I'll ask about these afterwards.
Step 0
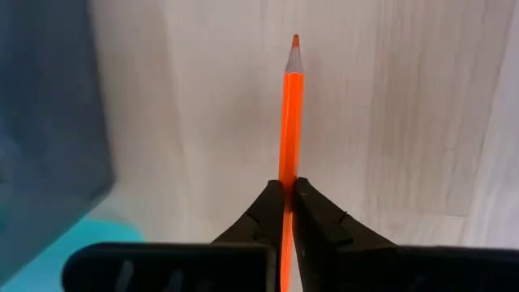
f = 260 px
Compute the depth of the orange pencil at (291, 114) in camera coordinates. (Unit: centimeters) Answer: approx. 9.2 centimetres
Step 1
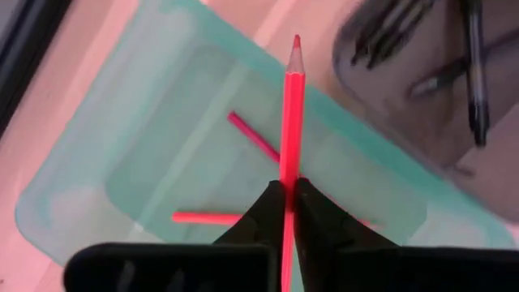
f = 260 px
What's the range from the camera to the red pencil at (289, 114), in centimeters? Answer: approx. 9.1 centimetres
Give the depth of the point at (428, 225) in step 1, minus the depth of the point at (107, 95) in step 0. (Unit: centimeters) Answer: 6.8 centimetres
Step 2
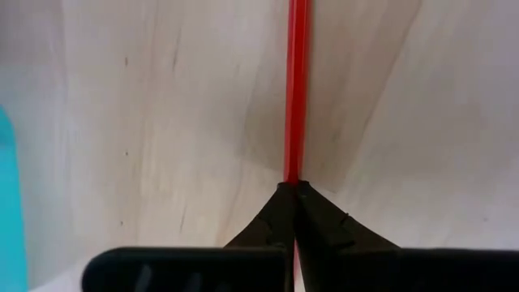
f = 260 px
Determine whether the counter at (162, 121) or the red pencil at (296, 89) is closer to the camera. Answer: the red pencil
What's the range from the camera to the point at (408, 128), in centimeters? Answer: approx. 9.4 centimetres
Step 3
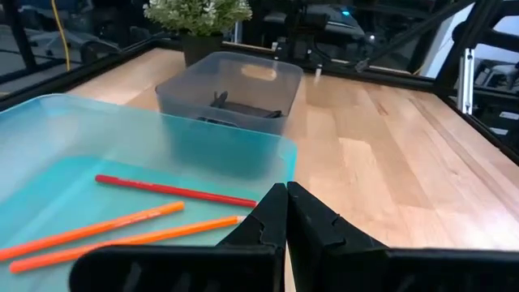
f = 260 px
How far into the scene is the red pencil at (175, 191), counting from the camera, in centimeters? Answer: approx. 25.9 centimetres
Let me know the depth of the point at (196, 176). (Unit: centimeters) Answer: approx. 28.5 centimetres
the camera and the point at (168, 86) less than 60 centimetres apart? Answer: yep
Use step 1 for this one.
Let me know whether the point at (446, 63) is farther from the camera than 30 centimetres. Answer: nope
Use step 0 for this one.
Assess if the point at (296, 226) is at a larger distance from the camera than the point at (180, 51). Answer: nope
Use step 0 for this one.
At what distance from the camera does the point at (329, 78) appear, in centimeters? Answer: approx. 11.4 centimetres
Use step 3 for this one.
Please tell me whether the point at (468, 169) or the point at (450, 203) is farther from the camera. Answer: the point at (468, 169)
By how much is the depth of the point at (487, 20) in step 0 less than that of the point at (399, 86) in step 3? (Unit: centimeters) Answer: 53.8 centimetres
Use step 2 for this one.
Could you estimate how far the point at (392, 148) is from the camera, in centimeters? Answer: approx. 9.8 centimetres
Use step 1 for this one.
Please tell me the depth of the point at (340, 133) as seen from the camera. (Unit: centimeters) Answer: approx. 20.5 centimetres
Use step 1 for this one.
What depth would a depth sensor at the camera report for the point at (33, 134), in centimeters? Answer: approx. 23.3 centimetres
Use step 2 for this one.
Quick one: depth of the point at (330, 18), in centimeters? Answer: approx. 8.9 centimetres
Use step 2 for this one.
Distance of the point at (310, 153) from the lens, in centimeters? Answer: approx. 10.7 centimetres
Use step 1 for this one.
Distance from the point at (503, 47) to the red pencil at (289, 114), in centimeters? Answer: approx. 19.5 centimetres
